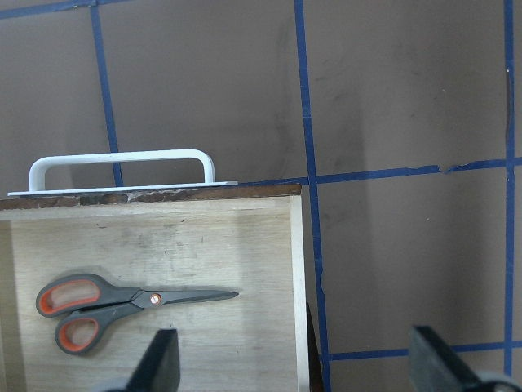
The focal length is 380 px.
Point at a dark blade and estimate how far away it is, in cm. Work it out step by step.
Pixel: (149, 298)
Edge pixels: (134, 299), (232, 297)
Size in the image = √((232 - 134)² + (299 - 297)²) = 98 px
True size ≈ 9.7 cm
Distance from the camera = focal length × true size / size in the image = 380 × 9.7 / 98 = 37.6 cm
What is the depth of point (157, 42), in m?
0.455
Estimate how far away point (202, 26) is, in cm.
44.9
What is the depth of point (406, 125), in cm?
45.6
